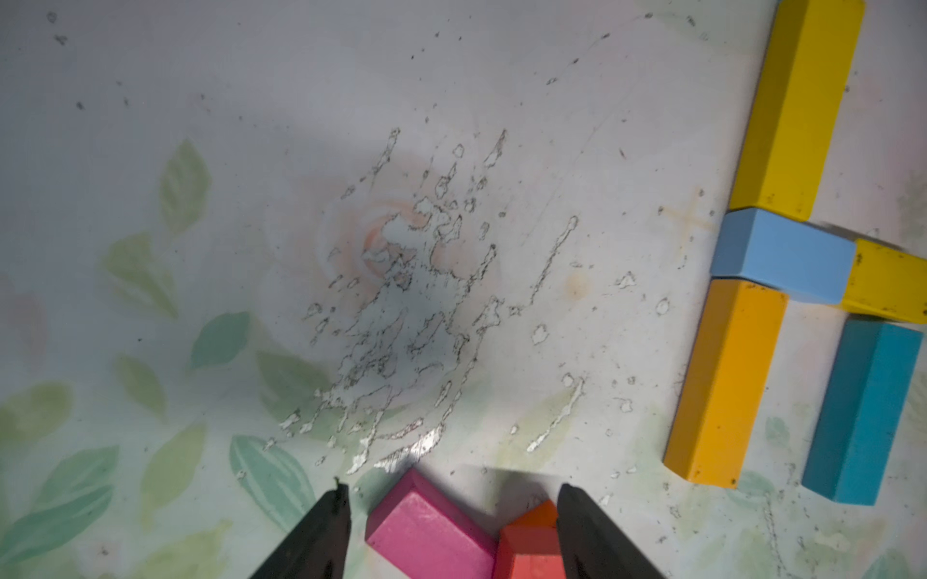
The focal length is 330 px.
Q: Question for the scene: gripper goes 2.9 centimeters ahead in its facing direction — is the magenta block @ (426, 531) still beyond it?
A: No
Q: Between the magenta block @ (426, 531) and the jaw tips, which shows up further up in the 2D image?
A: In the 2D image, the jaw tips appear further up.
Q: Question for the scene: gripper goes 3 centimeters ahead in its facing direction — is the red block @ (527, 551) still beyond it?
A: No
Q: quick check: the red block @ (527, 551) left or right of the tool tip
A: The red block @ (527, 551)? right.
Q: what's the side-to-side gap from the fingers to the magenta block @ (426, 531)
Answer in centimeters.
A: 1.2 centimeters left, approximately.
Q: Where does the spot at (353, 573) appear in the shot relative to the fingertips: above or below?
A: In the shot, the spot at (353, 573) is below the fingertips.
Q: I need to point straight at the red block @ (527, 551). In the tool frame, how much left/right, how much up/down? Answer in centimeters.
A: Move the gripper 2.9 centimeters right and 5.2 centimeters down.
